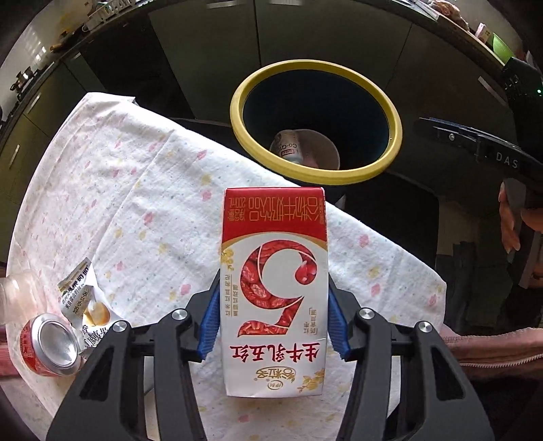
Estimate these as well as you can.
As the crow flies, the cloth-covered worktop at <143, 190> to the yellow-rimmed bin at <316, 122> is 13 inches.
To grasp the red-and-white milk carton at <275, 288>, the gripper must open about 2 inches.
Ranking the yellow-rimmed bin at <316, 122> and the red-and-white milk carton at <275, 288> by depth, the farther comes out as the yellow-rimmed bin.
